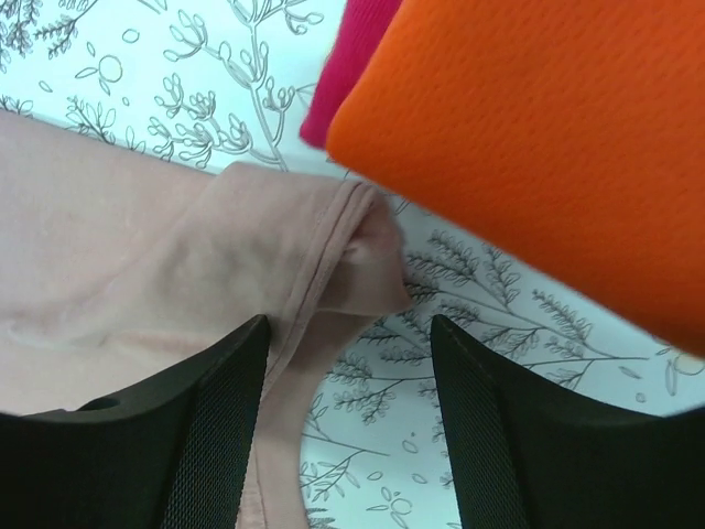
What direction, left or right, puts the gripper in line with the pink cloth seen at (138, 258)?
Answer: left
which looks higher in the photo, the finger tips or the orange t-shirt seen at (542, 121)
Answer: the orange t-shirt seen at (542, 121)
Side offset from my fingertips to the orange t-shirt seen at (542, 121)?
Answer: 2.4 cm to the right
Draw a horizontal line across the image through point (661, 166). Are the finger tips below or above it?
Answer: below
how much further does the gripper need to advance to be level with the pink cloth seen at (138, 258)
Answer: around 2.6 cm
